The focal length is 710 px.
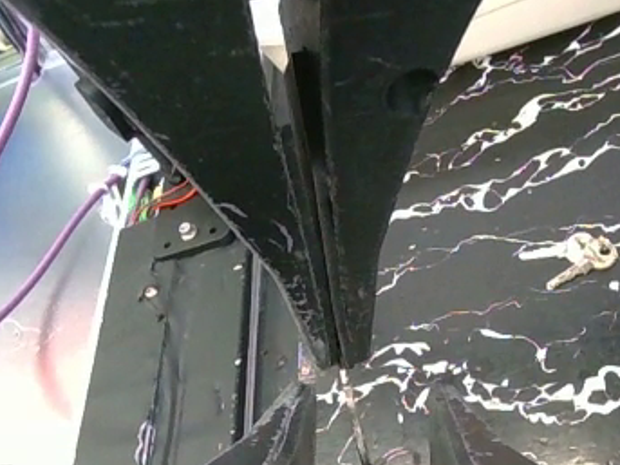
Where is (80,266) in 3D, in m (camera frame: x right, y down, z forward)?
(-0.187, 0.030, 0.602)

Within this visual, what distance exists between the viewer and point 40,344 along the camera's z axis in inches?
22.13

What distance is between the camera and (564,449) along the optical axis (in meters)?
0.340

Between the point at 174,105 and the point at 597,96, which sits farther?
the point at 597,96

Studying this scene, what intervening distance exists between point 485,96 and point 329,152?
444 millimetres

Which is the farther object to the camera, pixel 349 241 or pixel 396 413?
pixel 396 413

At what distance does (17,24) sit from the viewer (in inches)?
33.10

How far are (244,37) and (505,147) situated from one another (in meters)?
0.429

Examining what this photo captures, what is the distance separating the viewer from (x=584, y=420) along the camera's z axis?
34.4 cm

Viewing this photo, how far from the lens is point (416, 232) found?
47.2cm

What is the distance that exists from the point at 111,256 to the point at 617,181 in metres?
0.391

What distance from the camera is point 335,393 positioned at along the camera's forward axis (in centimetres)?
42.2

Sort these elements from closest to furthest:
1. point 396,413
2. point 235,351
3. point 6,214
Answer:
point 396,413, point 235,351, point 6,214

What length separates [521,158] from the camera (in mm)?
471

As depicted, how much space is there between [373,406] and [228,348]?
11.9cm

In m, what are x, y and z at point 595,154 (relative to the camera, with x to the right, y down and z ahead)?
(0.184, -0.050, 0.446)

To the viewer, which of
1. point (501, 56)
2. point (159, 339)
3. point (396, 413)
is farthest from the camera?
point (501, 56)

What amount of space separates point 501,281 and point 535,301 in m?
0.027

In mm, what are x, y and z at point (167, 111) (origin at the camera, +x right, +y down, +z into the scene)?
(-17, -15, 90)

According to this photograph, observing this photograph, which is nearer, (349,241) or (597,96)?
(349,241)

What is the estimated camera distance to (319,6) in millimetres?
81

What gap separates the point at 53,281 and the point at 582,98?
0.438 m

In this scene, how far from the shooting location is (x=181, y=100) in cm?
8.9
